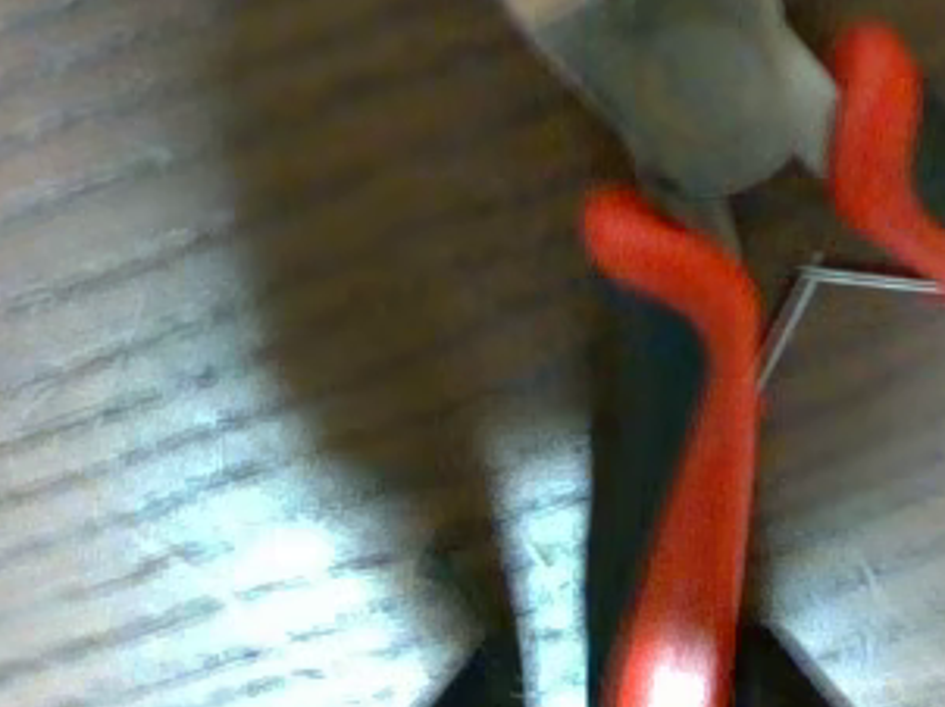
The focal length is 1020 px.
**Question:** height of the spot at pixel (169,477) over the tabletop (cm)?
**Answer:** 0.0 cm.

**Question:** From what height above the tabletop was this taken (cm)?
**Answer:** 7.5 cm.

